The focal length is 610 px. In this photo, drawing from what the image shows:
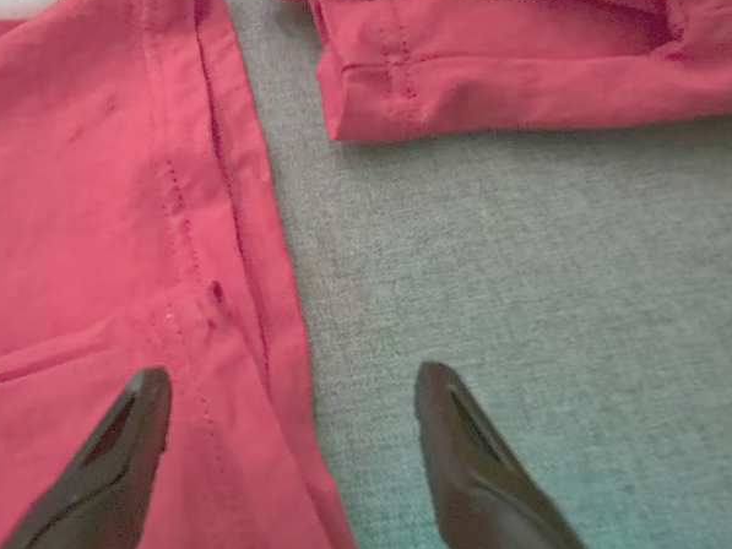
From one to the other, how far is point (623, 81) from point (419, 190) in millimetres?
54

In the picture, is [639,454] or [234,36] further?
[234,36]

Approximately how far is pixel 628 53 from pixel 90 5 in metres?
0.15

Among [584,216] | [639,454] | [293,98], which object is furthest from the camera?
[293,98]

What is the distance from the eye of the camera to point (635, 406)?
0.12 m

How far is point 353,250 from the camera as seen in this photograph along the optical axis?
0.14 metres

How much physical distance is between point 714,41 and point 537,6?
0.135 feet

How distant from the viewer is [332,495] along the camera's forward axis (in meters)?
0.11

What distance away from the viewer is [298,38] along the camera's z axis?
19.5 centimetres

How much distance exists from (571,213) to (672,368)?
0.04 m

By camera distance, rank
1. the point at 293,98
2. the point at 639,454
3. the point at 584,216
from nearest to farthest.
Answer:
the point at 639,454
the point at 584,216
the point at 293,98

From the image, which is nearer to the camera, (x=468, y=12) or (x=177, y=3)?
(x=468, y=12)

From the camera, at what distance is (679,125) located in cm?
17.1

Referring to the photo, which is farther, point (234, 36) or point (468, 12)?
point (234, 36)

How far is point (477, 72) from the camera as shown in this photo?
0.15 meters

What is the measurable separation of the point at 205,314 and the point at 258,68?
0.09 m

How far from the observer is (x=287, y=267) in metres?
0.14

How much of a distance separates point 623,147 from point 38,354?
0.15 meters

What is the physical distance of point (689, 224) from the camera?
152 mm

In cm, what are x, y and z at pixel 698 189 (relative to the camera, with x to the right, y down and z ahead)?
(7.9, -2.0, 15.9)

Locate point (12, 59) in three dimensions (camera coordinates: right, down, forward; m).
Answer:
(-0.100, -0.061, 0.165)

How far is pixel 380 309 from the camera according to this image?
0.14 m

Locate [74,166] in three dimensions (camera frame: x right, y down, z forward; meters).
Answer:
(-0.076, -0.029, 0.153)
